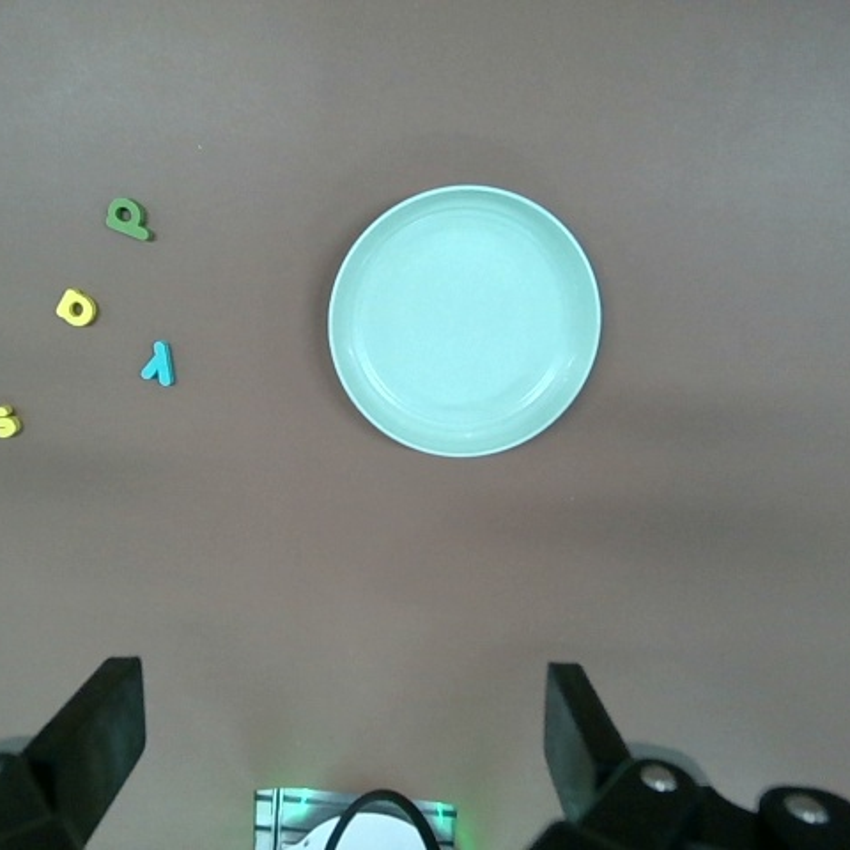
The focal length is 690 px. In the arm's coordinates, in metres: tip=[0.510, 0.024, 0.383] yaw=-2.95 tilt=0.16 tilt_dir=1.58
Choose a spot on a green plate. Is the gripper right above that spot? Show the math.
Green plate: pixel (464, 321)
Going straight down, the gripper lands at: (390, 372)
Error right in the image ≈ 0.057 m
Error up in the image ≈ 0.039 m
Image right, in the arm's axes = (cos(yaw), sin(yaw)) = (cos(-2.95), sin(-2.95)) = (-0.982, -0.190)
Image up, in the arm's axes = (-sin(yaw), cos(yaw)) = (0.190, -0.982)
Move = error right · image right + error up · image up = 0.057 · (-0.982, -0.190) + 0.039 · (0.190, -0.982) = (-0.049, -0.049) m
New position = tip + move = (0.510, 0.024) + (-0.049, -0.049) = (0.461, -0.025) m
Distance to move = √((-0.049)² + (-0.049)²) = 0.069 m
Lined up (within 0.02 m)? 0.069 ≥ 0.02, so no
